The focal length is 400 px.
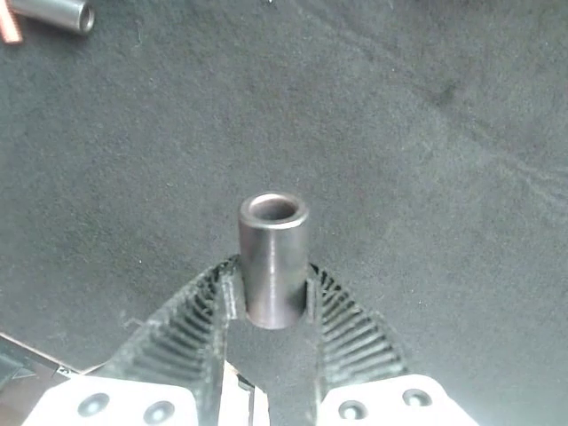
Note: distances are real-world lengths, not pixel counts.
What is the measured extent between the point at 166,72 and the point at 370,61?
0.390 ft

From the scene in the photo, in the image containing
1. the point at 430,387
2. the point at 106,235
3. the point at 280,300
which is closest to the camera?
the point at 430,387

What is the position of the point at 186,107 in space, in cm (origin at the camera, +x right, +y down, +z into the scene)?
(-5.4, -5.8, 23.4)

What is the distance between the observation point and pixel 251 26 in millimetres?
229

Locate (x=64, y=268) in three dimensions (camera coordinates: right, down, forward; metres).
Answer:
(-0.129, 0.037, 0.243)

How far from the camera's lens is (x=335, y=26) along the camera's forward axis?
23.4 centimetres

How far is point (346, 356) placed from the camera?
0.090m

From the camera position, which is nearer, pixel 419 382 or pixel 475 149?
pixel 419 382

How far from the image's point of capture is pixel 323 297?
11.2 centimetres

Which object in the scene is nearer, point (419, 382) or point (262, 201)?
point (419, 382)

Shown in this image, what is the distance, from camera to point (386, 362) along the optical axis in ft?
0.289

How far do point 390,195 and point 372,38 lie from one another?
9.4 cm

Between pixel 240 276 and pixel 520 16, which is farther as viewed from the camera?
pixel 520 16

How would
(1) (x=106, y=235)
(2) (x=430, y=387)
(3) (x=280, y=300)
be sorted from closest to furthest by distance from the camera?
(2) (x=430, y=387) < (3) (x=280, y=300) < (1) (x=106, y=235)

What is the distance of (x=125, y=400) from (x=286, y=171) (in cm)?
18.4

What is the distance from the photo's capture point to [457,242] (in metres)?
0.264

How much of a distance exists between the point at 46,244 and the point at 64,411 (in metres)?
0.198

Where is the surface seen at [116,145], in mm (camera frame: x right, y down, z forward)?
(-94, -35, 234)

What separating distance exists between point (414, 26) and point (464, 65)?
0.128ft

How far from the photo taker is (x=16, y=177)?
9.10 inches

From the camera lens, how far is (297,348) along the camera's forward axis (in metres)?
0.267

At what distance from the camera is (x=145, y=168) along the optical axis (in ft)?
0.780

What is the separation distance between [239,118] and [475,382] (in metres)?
0.241
